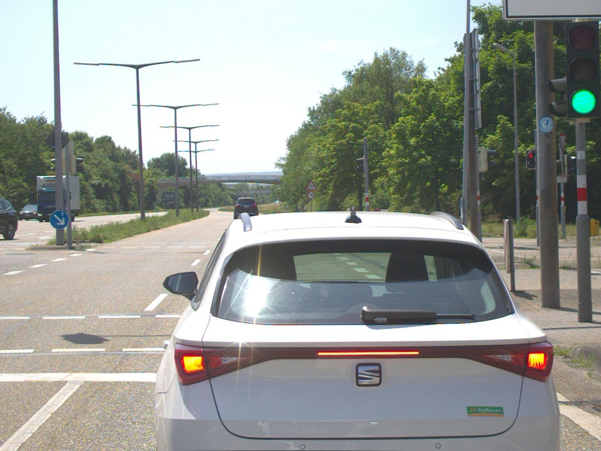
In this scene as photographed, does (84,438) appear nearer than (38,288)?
Yes

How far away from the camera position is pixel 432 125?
6560 cm

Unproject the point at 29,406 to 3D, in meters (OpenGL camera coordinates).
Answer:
(-1.98, -1.31, -9.35)

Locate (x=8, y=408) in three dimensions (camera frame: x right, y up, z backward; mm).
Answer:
(-2118, -1318, -9328)

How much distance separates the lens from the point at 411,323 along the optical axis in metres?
4.86

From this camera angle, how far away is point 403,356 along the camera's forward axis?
477cm

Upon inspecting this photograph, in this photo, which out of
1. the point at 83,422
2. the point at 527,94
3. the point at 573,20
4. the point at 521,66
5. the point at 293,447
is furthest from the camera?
the point at 521,66

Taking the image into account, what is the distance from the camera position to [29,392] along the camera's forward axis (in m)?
9.99

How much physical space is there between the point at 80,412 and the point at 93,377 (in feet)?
5.37

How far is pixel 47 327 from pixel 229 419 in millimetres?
10689

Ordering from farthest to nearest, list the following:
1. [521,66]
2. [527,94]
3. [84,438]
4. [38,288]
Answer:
[521,66]
[527,94]
[38,288]
[84,438]

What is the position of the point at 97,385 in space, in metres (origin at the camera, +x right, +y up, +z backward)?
(-1.64, -1.29, -10.40)

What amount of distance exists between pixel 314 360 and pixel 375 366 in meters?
0.23

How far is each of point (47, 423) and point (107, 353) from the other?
3.91 m

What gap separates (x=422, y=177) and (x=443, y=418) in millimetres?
60845

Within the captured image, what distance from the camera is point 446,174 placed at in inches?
2540

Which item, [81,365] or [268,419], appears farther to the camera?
[81,365]

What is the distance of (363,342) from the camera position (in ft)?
15.8

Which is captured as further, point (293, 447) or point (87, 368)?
point (87, 368)

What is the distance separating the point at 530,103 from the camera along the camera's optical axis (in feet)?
200

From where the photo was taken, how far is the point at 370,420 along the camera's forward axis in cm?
473

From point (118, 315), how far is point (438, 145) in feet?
163

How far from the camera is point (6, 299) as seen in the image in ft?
63.6
